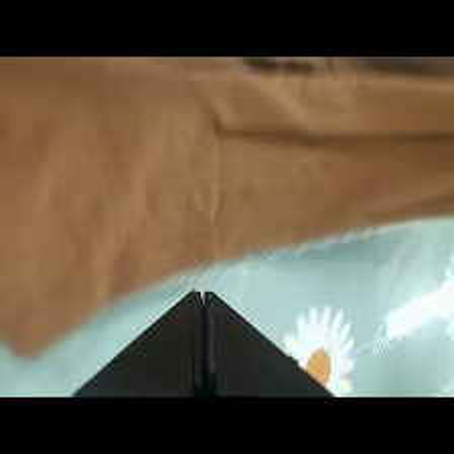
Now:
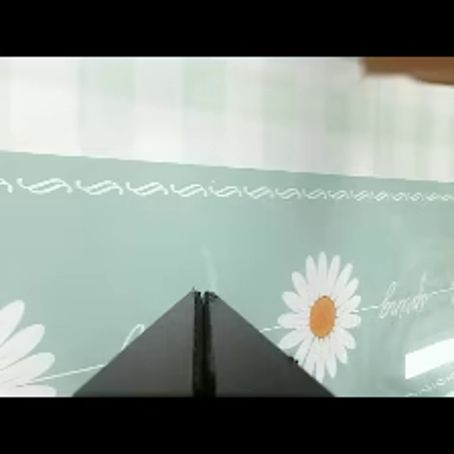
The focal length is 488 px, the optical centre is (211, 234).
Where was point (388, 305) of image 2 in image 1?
[380, 340]
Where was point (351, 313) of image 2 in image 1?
[346, 358]
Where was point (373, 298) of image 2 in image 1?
[366, 338]
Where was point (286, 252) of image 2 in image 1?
[278, 316]
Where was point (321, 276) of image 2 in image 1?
[314, 331]
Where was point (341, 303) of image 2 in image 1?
[335, 351]
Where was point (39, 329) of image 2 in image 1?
out of view
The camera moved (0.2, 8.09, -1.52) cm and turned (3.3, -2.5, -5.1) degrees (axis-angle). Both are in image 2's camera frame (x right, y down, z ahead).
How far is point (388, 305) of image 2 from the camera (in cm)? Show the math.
Same point in image 1: (380, 340)
Lens distortion: small
Corrected for the turn = (380, 340) rotated by (-3.3, 2.5, 5.1) degrees = (395, 388)
Shift in y = 388 - 305 = 83 px
Pixels from centre = 388 - 234 = 154 px
Depth = (focal length * move down - pixels from centre * move ahead) / shift = (488 * 8.09 - 154 * (-1.52)) / 83 = (3947.92 - (-234.08)) / 83 = 4182 / 83 = 50.4 cm
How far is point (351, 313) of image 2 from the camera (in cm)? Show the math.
Same point in image 1: (346, 358)
Lens distortion: small
Corrected for the turn = (346, 358) rotated by (-3.3, 2.5, 5.1) degrees = (359, 403)
Shift in y = 403 - 313 = 90 px
Pixels from centre = 403 - 234 = 169 px
Depth = (focal length * move down - pixels from centre * move ahead) / shift = (488 * 8.09 - 169 * (-1.52)) / 90 = (3947.92 - (-256.88)) / 90 = 4204.8 / 90 = 46.7 cm
